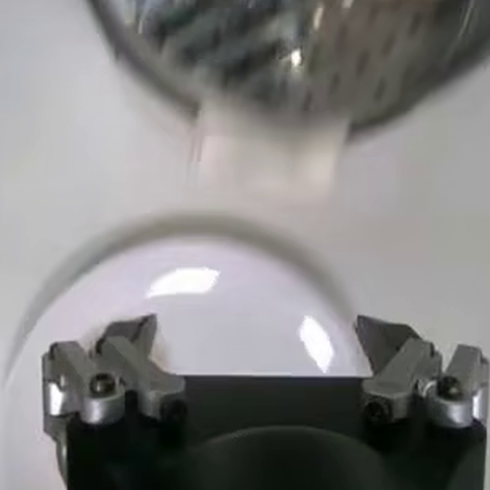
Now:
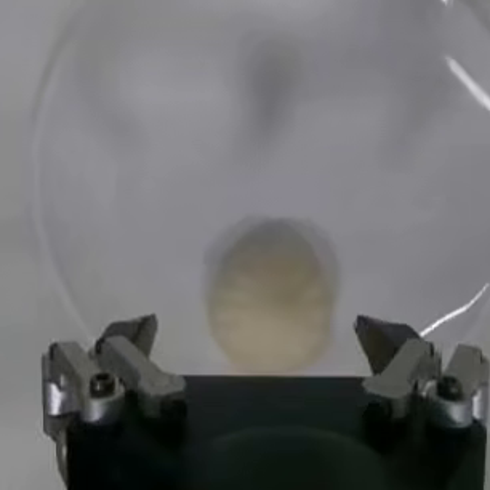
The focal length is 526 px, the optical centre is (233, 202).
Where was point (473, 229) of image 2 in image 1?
hidden
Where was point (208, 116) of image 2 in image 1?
hidden
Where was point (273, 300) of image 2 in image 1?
out of view
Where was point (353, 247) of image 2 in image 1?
hidden
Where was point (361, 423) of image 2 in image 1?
on the gripper
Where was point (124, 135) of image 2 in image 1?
hidden
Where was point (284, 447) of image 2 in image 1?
on the gripper
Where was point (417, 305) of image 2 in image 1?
out of view
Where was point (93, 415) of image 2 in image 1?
on the gripper
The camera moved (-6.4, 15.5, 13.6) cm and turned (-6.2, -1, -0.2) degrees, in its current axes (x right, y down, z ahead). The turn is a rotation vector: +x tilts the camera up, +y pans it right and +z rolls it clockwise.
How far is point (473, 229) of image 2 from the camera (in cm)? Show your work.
Match in image 1: hidden, so can't triangulate
Depth ~ 34.0 cm
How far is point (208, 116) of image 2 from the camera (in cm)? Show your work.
Match in image 1: hidden, so can't triangulate
Depth ~ 33.5 cm
